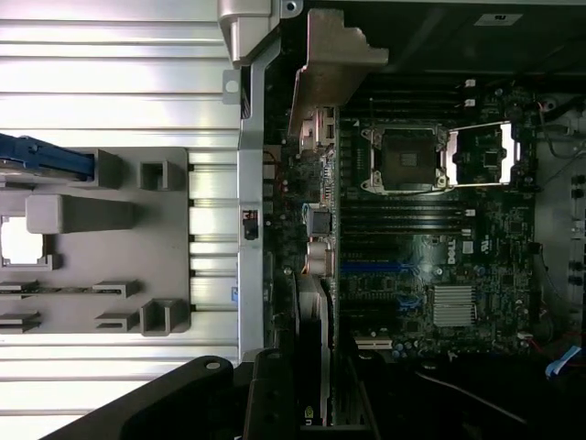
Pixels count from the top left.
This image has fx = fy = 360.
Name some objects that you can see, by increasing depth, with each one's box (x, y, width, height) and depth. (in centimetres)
1. blue plastic part: [0, 134, 94, 47], 27.4 cm
2. blue plastic part: [545, 346, 36, 33], 30.4 cm
3. black RAM slot: [342, 106, 119, 13], 38.5 cm
4. black RAM slot: [352, 94, 105, 15], 38.6 cm
5. black RAM slot: [341, 206, 124, 11], 38.7 cm
6. black RAM slot: [342, 214, 124, 11], 38.8 cm
7. black RAM slot: [342, 199, 122, 11], 38.8 cm
8. black RAM slot: [342, 222, 124, 10], 38.9 cm
9. silver heatsink: [433, 285, 43, 42], 38.9 cm
10. blue plastic part: [341, 262, 72, 11], 38.9 cm
11. black RAM slot: [342, 226, 120, 13], 38.9 cm
12. blue plastic part: [398, 298, 24, 14], 39.0 cm
13. gray plastic tray: [0, 148, 190, 188], 40.1 cm

